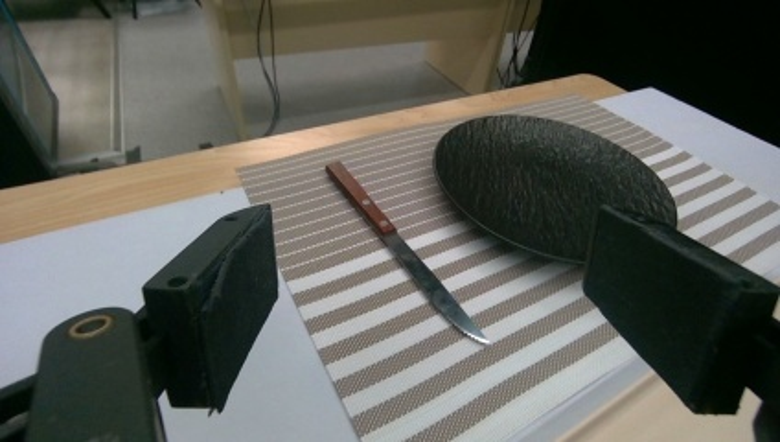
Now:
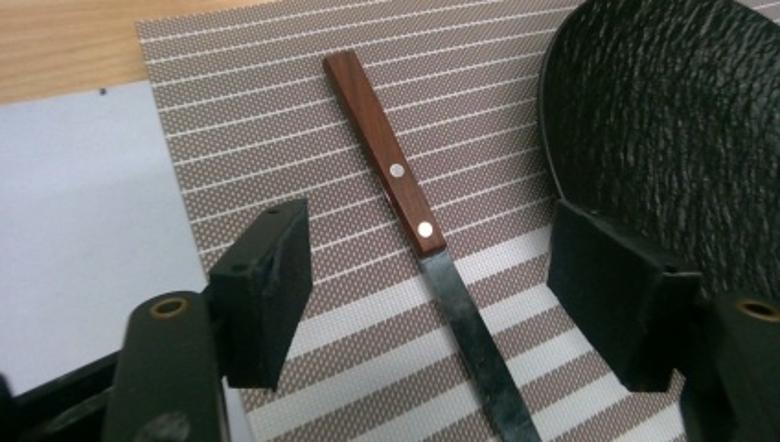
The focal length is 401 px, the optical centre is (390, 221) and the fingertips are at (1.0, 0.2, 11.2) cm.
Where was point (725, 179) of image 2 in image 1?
[557, 191]
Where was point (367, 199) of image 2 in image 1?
[353, 220]
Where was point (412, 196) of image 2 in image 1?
[376, 211]
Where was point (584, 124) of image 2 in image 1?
[464, 174]
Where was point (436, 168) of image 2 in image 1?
[389, 205]
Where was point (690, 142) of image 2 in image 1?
[532, 177]
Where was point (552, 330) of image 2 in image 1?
[466, 266]
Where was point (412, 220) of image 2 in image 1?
[376, 220]
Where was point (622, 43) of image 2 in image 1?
[481, 141]
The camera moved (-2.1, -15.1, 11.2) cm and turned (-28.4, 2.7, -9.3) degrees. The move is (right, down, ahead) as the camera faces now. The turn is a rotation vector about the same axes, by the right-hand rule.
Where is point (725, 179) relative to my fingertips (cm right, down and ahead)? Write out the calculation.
Same point in image 1: (557, 191)
Lens distortion: small
With the camera's turn undone = (557, 191) rotated by (28.4, -2.7, 9.3) degrees = (580, 1)
Shift in y = 1 − 179 = -178 px
Pixels from centre = 1 − 221 = -220 px
Depth = (focal length × move down − pixels from centre × move ahead) / shift = (401 × (-15.1) − (-220) × 11.2) / (-178) = (-6055.1 − (-2464)) / (-178) = -3591.1 / (-178) = 20.2 cm
Right of the camera ≈ 17.1 cm
Down from the camera ≈ -2.1 cm
Offset = (right, down, depth) − fingertips = (17.1, -2.1, 20.2) − (1.0, 0.2, 11.2) = (16.1, -2.3, 9.0) cm
Between the fingers? no
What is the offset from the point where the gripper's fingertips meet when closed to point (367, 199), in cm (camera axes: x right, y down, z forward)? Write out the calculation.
Same point in image 1: (353, 220)
Lens distortion: small
With the camera's turn undone = (353, 220) rotated by (28.4, -2.7, 9.3) degrees = (346, -6)
Shift in y = -6 − 199 = -205 px
Pixels from centre = -6 − 221 = -227 px
Depth = (focal length × move down − pixels from centre × move ahead) / shift = (401 × (-15.1) − (-227) × 11.2) / (-205) = (-6055.1 − (-2542.4)) / (-205) = -3512.7 / (-205) = 17.1 cm
Right of the camera = (x − centre x) × depth / focal length = (367 − 390) × 17.1 / 401 = -1.0 cm
Down from the camera = (y − centre y) × depth / focal length = (199 − 221) × 17.1 / 401 = -0.9 cm
Offset = (right, down, depth) − fingertips = (-1.0, -0.9, 17.1) − (1.0, 0.2, 11.2) = (-2.0, -1.1, 5.9) cm
Between the fingers? no
